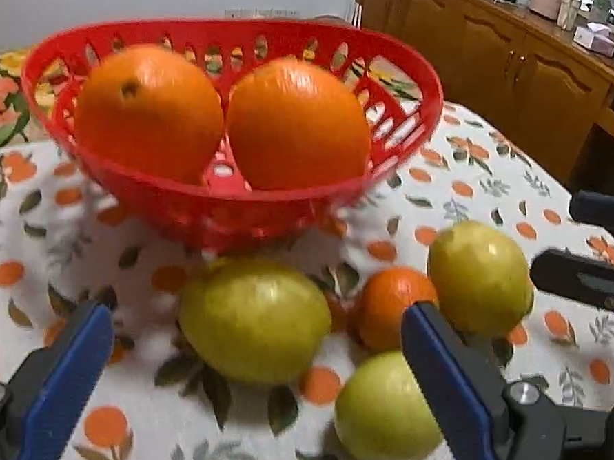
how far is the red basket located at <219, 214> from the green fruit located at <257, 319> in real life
about 2 inches

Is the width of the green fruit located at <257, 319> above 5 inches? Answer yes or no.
no

